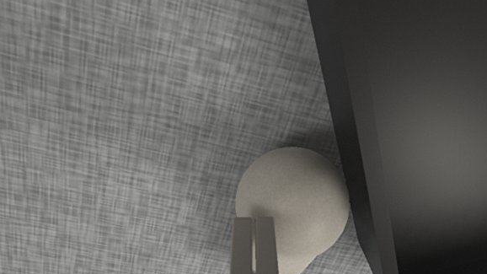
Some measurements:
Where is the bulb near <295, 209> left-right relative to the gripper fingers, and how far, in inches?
Best guess: 0.5 in to the right.
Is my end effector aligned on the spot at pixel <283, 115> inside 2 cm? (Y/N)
N.
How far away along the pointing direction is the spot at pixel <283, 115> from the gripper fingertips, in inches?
Approx. 1.6 in.
